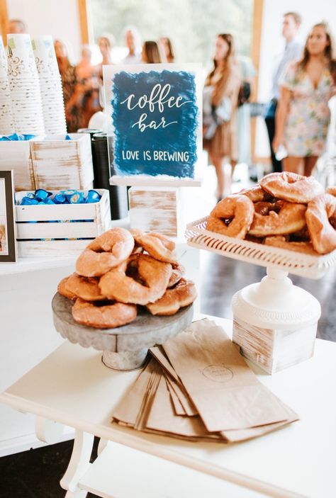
[INFO] depth to the stack of kraft paper bag @ (200, 391): 114.2cm.
[INFO] the glazed donut @ (139, 285) overall length: 11.8cm.
[INFO] the pile of donut @ (127, 278) measured width: 20.8cm.
[INFO] the stack of kraft paper bag @ (200, 391) real width: 27.2cm.
[INFO] spatial distance the glazed donut @ (139, 285) to the pile of donut @ (127, 278): 2.3cm.
